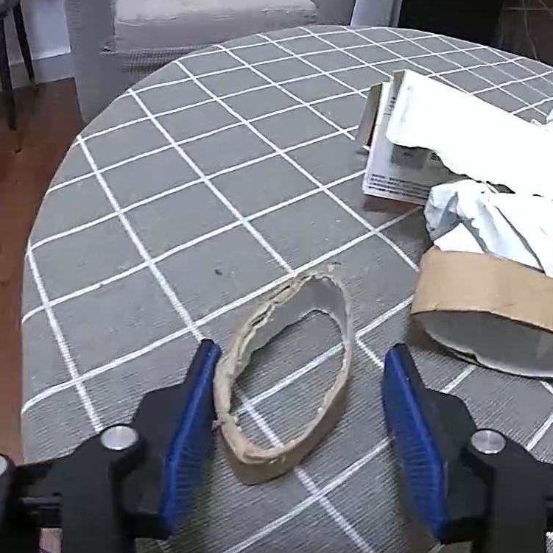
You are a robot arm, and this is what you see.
Working rightmost-first in the camera view, which should be grasped before the other, the tape roll seen at x=307, y=294 or the grey armchair seen at x=123, y=31?
Answer:
The tape roll
One person says the grey armchair seen at x=123, y=31 is left of the tape roll seen at x=307, y=294 in the camera view; another says right. Which word did the correct person use: left or right?
Answer:
Left
If a horizontal line sweeps up the photo from its bottom edge, which would it touch first, the grey armchair seen at x=123, y=31 or the tape roll seen at x=307, y=294?
Answer:
The tape roll
A shout from the camera bounces off each object. Which of the grey armchair seen at x=123, y=31 or the tape roll seen at x=307, y=294 sends its echo back quicker?
Answer:
The tape roll
Using a depth slice that isolates whichever of the tape roll seen at x=307, y=294 and the grey armchair seen at x=123, y=31 is nearer, would the slice exclude the grey armchair seen at x=123, y=31?
Answer:
Yes
Scrolling through this picture from its lower end, which of the grey armchair seen at x=123, y=31 or the tape roll seen at x=307, y=294 do you come across first?
Answer:
The tape roll
